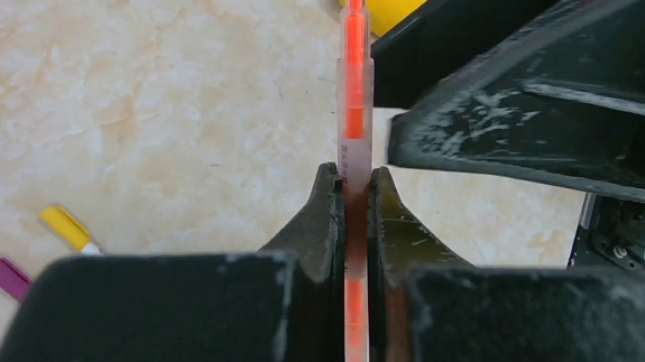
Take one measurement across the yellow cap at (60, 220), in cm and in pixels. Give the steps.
Actual size ≈ 4.0 cm
Edges: (47, 208), (86, 244)
Apparent size = √((86 − 47)² + (244 − 208)²) = 53 px
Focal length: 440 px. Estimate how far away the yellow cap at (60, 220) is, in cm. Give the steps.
Distance = focal length × actual size / apparent size = 440 × 4.0 / 53 = 33.2 cm
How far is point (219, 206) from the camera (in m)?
0.38
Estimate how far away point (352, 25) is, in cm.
11.1
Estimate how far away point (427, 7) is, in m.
0.14
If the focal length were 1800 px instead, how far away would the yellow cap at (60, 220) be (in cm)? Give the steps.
Distance = focal length × actual size / apparent size = 1800 × 4.0 / 53 = 135.8 cm
